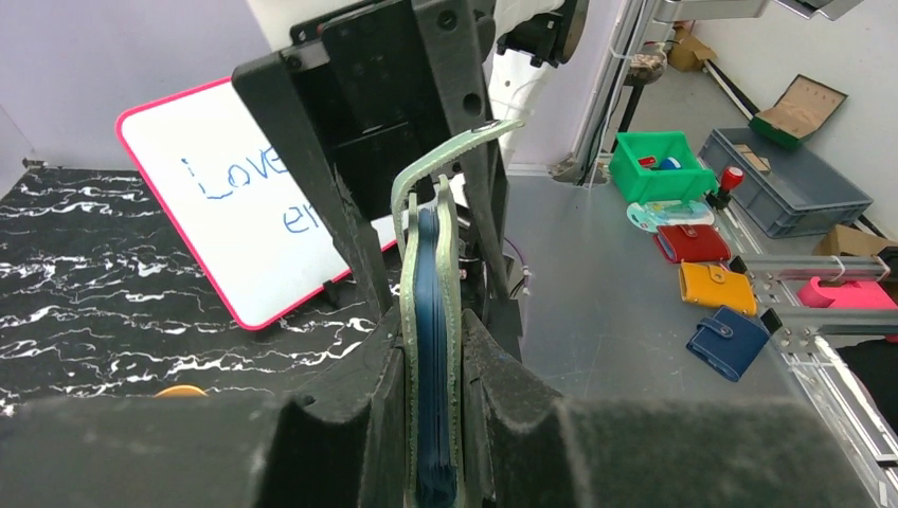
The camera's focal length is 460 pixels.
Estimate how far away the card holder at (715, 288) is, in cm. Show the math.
Physical size ≈ 11.4 cm
Opposite edges: (680, 279), (753, 294)
Size in the image = √((753 − 680)² + (294 − 279)²) = 75 px
Depth = focal length × physical size / size in the image = 460 × 11.4 / 75 = 69.9 cm
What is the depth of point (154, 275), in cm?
66.9
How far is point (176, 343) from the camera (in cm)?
59.8
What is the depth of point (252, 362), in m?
0.588
